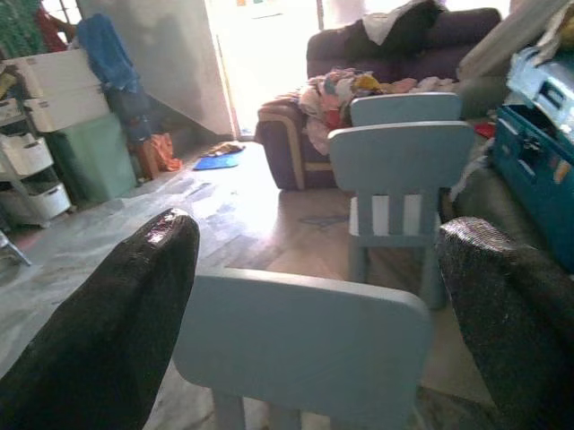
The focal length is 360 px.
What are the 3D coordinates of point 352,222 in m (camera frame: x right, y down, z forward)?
(0.219, 0.047, 1.230)

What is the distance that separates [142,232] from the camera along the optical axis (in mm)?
81

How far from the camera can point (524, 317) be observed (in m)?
0.07

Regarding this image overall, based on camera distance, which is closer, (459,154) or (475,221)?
(475,221)

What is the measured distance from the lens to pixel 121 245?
0.253ft

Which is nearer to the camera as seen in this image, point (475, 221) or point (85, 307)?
point (85, 307)

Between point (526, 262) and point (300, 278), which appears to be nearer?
point (526, 262)

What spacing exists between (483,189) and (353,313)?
81.5 centimetres

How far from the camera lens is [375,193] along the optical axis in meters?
1.11

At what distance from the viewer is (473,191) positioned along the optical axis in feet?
3.61

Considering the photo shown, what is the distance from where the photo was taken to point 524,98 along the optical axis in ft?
3.01

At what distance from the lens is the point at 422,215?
1091 millimetres

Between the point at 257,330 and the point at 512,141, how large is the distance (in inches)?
33.16

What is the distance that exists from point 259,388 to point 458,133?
30.44 inches

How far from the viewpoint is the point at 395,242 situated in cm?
115.6

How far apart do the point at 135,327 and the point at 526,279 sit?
0.234 feet

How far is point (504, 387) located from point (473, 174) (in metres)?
1.24

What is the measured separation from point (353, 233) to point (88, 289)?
3.779ft

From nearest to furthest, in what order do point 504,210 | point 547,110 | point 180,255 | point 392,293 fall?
point 180,255 < point 392,293 < point 547,110 < point 504,210

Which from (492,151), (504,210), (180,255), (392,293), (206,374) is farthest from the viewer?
(492,151)

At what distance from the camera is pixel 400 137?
0.96m

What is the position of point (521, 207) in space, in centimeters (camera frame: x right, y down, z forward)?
(57.1, -0.3, 88.3)

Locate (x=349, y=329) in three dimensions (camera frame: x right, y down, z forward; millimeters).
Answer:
(75, 145, 436)
